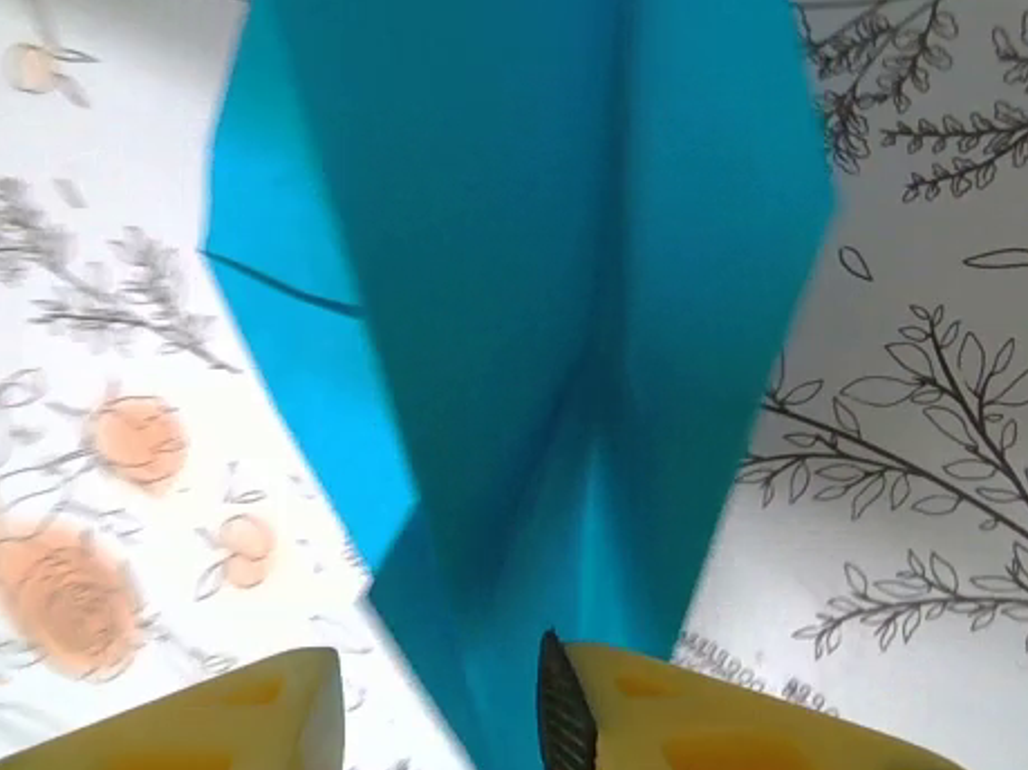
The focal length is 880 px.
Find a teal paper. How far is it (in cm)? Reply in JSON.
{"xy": [522, 193], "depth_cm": 10.7}
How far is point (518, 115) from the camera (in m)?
0.104
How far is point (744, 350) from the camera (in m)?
0.112
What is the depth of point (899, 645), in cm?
12.5
